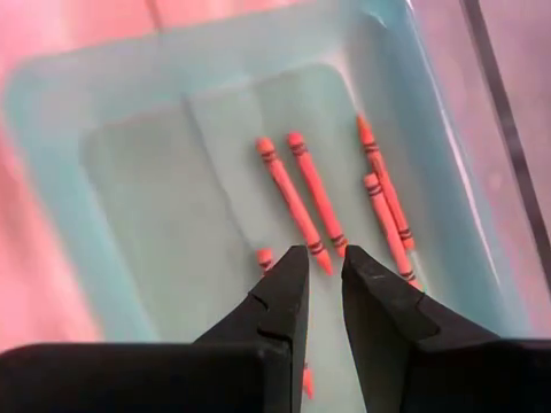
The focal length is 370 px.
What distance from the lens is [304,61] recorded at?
236 mm

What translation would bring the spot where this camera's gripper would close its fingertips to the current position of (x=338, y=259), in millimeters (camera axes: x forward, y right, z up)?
(121, 23, -15)

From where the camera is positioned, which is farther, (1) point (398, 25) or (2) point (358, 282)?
(1) point (398, 25)

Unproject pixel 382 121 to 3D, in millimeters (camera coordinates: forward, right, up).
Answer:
(243, 71, 57)

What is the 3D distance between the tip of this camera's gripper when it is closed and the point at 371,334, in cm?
3.1

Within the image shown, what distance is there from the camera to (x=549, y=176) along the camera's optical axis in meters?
1.436

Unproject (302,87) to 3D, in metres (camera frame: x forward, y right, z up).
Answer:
(0.234, 0.017, 0.075)

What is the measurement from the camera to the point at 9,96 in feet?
0.629

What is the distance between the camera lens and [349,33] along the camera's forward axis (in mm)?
245

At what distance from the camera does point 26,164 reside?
192 millimetres

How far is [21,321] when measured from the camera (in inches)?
7.33

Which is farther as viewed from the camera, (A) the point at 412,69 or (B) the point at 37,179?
(A) the point at 412,69

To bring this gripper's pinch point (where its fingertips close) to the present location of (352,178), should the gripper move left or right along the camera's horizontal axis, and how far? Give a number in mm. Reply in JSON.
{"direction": "right", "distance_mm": 34}

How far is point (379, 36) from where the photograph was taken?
0.812ft

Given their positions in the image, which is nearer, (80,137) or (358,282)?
(358,282)

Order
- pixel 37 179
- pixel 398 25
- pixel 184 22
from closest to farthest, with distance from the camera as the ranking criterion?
1. pixel 37 179
2. pixel 184 22
3. pixel 398 25

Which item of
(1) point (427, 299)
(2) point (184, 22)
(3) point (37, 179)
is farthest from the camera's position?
(2) point (184, 22)

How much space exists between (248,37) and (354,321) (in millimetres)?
193

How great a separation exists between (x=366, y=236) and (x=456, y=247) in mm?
63

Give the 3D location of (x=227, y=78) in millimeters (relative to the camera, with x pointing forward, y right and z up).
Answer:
(222, -28, 76)

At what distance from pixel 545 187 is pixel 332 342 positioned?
1.600 meters

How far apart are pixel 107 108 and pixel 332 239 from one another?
0.145 metres

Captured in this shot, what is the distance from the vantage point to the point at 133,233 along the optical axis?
0.665 ft

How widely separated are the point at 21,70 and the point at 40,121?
0.089ft

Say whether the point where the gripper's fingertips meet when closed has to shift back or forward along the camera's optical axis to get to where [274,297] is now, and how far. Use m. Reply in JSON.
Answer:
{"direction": "back", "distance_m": 0.035}

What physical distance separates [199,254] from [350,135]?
120mm

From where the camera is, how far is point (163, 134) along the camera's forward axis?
0.690 feet
